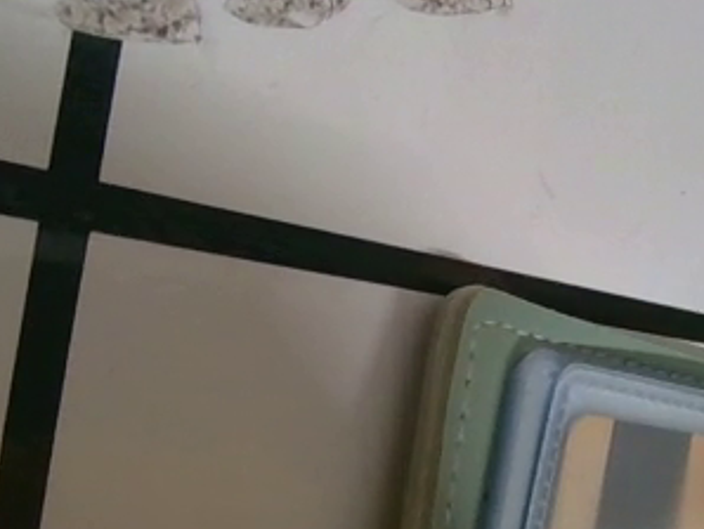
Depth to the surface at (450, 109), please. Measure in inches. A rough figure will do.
About 4 inches from the camera.
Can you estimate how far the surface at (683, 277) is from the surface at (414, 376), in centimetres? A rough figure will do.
Roughly 5 centimetres.
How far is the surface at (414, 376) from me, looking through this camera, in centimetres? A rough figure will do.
That's 9 centimetres.
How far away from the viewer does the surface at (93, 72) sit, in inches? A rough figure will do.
It's 3 inches away.
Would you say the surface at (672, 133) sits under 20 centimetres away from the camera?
yes
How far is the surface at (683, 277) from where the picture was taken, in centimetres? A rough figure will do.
The surface at (683, 277) sits about 12 centimetres away.
